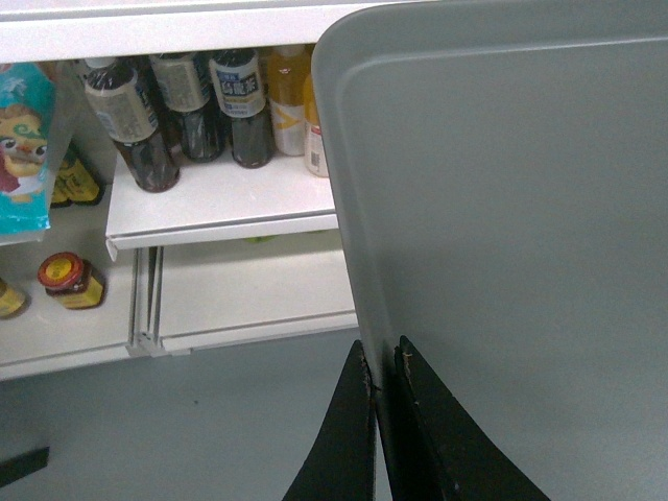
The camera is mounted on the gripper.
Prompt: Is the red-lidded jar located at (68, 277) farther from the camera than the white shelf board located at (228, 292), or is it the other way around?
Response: the white shelf board

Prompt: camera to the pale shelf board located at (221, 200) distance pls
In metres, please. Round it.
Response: 0.63 m

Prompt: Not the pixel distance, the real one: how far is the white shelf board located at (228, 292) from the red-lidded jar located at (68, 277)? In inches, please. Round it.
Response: 11 in

